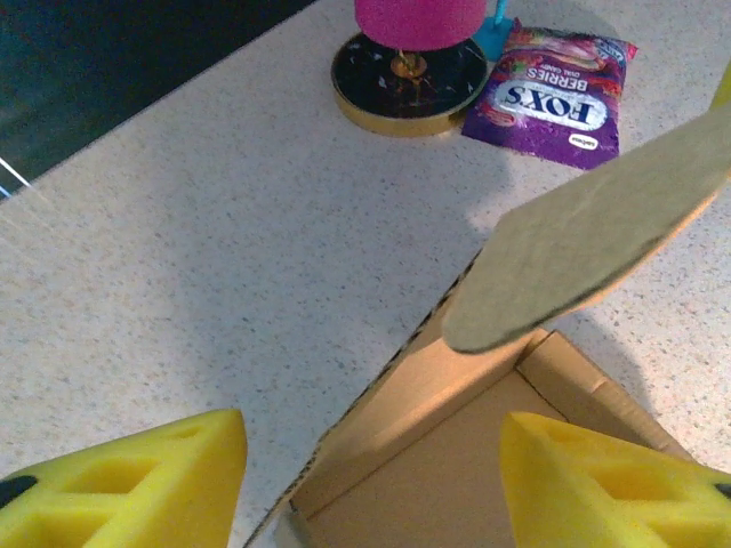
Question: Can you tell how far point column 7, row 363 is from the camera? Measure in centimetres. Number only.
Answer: 33.6

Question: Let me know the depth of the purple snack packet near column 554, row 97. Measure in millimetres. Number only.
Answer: 394

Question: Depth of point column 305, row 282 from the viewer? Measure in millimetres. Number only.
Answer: 354

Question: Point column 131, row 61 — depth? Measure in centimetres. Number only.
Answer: 42.6

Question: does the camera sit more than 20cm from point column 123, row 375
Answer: Yes.

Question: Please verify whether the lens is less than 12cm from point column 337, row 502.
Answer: No.

